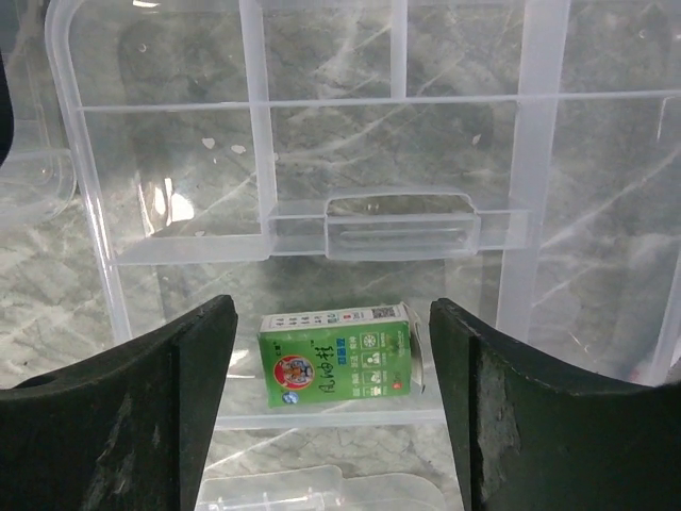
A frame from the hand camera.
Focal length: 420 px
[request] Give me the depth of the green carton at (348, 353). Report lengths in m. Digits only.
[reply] 0.154
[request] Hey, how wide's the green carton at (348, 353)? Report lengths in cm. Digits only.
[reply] 3.4
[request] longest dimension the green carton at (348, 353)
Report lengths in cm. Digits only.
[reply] 5.9
